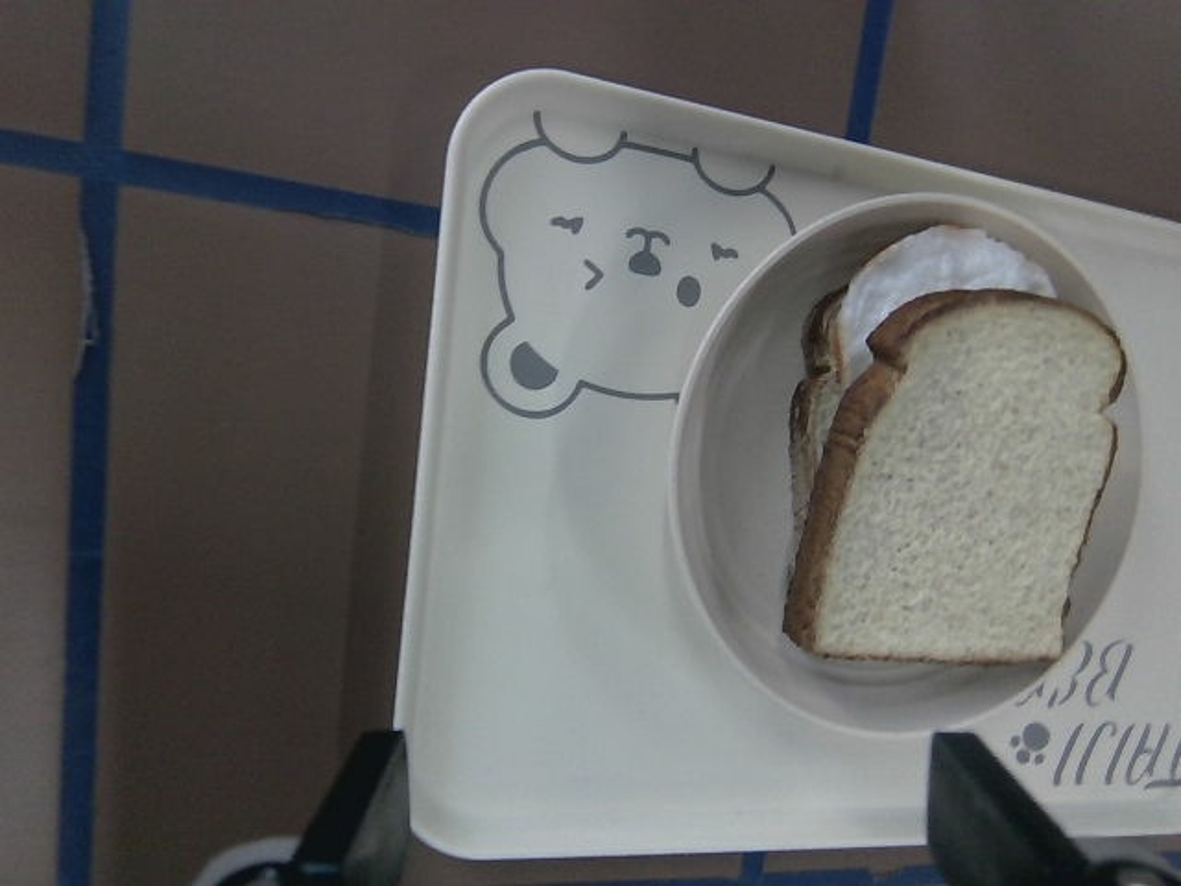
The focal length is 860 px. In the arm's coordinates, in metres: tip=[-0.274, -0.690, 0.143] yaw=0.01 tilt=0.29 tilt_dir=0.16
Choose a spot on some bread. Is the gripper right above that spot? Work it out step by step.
Bread: at (969, 451)
Where the gripper would land: (517, 588)
Gap right in the image ~ 0.147 m
Gap up in the image ~ 0.045 m
Image right, in the arm's axes = (cos(yaw), sin(yaw)) = (cos(0.01), sin(0.01)) = (1.000, 0.010)
Image up, in the arm's axes = (-sin(yaw), cos(yaw)) = (-0.010, 1.000)
Move = gap right * image right + gap up * image up = 0.147 * (1.000, 0.010) + 0.045 * (-0.010, 1.000) = (0.147, 0.046) m
Target = tip + move = (-0.274, -0.690) + (0.147, 0.046) = (-0.127, -0.644) m
Length of the move = sqrt(0.147**2 + 0.046**2) = 0.154 m
Lined up (within 0.02 m)? 0.154 >= 0.02, so no
